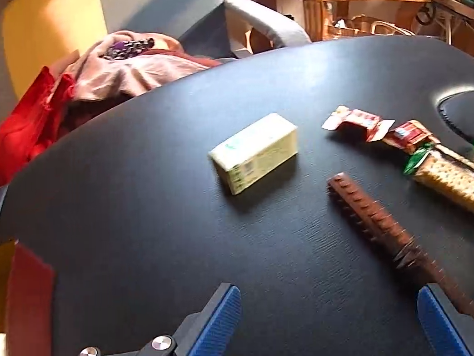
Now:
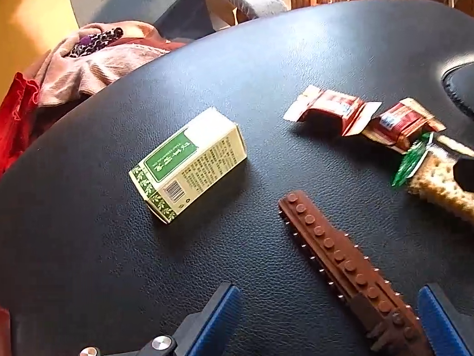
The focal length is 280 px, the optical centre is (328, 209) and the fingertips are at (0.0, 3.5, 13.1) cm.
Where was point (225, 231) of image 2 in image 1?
[288, 200]
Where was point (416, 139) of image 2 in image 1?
[420, 146]
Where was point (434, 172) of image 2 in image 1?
[432, 166]
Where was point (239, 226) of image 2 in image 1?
[298, 197]
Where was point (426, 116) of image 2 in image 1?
[427, 133]
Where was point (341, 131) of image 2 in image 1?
[365, 138]
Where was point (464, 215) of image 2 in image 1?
[453, 194]
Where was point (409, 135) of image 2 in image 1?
[415, 143]
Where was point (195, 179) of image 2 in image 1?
[262, 162]
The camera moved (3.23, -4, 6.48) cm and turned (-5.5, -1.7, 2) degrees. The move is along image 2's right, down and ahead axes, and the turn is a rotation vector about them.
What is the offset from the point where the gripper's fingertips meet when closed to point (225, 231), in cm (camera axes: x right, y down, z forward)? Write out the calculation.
Same point in image 1: (288, 200)
Lens distortion: too large to triangulate
Estimated depth ≈ 15.6 cm
Right of the camera ≈ -6.1 cm
Down from the camera ≈ 1.3 cm
From the fingertips = (right, down, depth) - fingertips = (-6.1, 1.3, 15.6) - (0.0, 3.5, 13.1) = (-6.1, -2.2, 2.5) cm
Between the fingers? no
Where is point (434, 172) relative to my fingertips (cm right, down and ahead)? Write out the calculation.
Same point in image 1: (432, 166)
Lens distortion: small
With the camera's turn undone = (432, 166) rotated by (5.5, 1.7, -2) degrees = (442, 133)
Parallax in y = 133 - 172 = -39 px
Pixels from centre = 133 - 209 = -76 px
Depth = (focal length * move down - pixels from centre * move ahead) / parallax = (280 * (-4) - (-76) * 6.48) / (-39) = (-1120 - (-492.48)) / (-39) = -627.52 / (-39) = 16.1 cm
Right of the camera ≈ 6.4 cm
Down from the camera ≈ -2.2 cm
From the fingertips = (right, down, depth) - fingertips = (6.4, -2.2, 16.1) - (0.0, 3.5, 13.1) = (6.4, -5.7, 3.0) cm
Between the fingers? no
